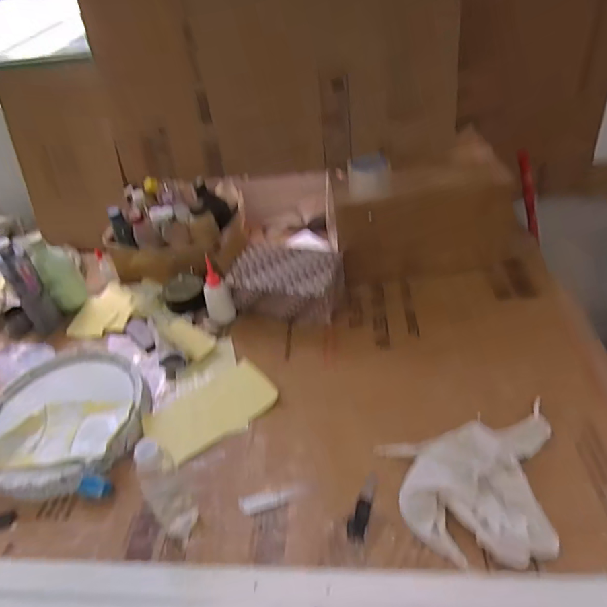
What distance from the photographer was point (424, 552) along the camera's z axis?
57.0 cm

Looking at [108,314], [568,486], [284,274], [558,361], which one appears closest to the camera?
[568,486]

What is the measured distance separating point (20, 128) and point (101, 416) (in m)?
0.743

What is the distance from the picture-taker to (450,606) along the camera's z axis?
0.516 m

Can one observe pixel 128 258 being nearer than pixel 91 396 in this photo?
No

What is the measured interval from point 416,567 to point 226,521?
27.6cm

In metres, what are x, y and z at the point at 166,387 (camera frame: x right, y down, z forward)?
(-0.267, 0.164, 0.829)

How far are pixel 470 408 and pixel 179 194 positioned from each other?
802 mm

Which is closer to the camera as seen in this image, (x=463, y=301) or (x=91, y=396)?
(x=91, y=396)

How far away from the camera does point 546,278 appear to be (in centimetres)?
91.6

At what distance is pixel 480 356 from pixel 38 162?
1122 mm

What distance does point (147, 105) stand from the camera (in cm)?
97.9

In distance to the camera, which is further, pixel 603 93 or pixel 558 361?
pixel 603 93

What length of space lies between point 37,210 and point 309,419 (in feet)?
3.035

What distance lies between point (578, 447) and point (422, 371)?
26.3 cm

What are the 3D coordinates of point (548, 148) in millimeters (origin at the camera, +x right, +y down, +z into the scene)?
(638, -404, 1110)

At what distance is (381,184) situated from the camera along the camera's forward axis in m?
0.885

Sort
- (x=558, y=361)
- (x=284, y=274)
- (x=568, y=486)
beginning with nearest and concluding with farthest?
(x=568, y=486), (x=558, y=361), (x=284, y=274)

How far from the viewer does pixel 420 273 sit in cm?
100.1

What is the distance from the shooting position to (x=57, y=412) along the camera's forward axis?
755mm

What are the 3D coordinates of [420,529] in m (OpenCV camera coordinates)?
(0.162, 0.313, 0.590)

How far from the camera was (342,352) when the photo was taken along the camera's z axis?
85.1 centimetres

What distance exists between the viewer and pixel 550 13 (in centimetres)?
94.0
